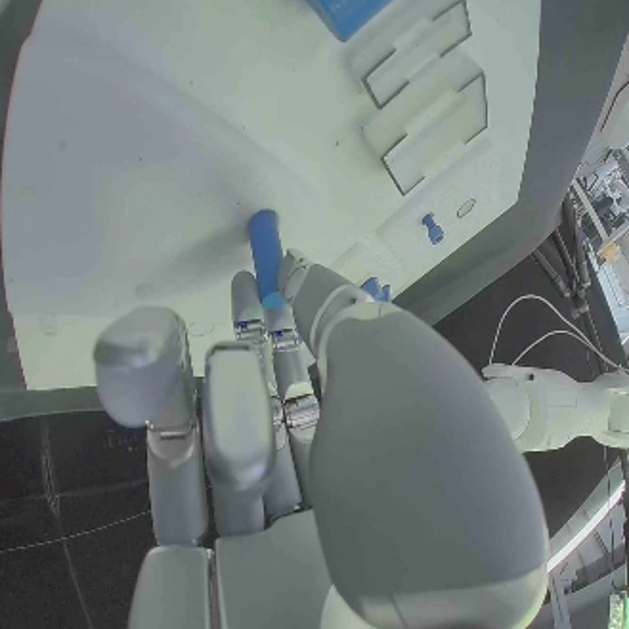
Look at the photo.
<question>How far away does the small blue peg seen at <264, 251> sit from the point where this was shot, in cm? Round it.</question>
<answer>around 13 cm</answer>
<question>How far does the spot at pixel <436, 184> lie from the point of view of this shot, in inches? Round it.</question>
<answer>around 7 in</answer>
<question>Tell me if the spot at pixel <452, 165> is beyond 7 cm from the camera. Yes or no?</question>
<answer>yes</answer>
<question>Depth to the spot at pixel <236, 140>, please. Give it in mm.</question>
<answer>around 109 mm</answer>
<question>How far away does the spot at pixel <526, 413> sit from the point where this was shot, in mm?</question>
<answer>around 270 mm</answer>
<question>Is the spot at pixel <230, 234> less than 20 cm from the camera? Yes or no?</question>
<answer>yes</answer>
